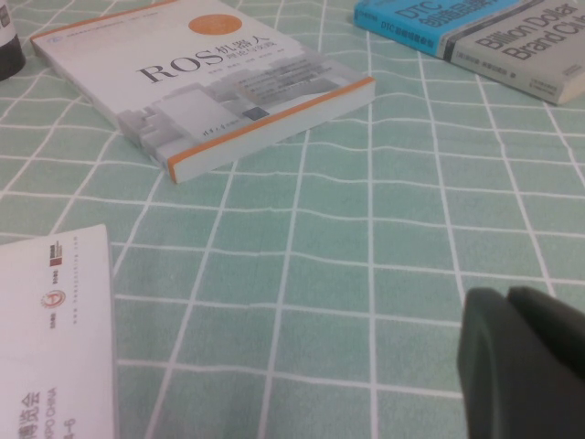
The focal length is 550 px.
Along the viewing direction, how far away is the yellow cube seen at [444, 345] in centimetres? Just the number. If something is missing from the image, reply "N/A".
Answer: N/A
blue DTC book visible?
Answer: Yes
At what distance from the camera does the spot at [352, 17] appear in centimetres? Just the number.
Answer: 57.2
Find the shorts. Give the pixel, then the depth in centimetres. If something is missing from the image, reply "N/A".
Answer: N/A
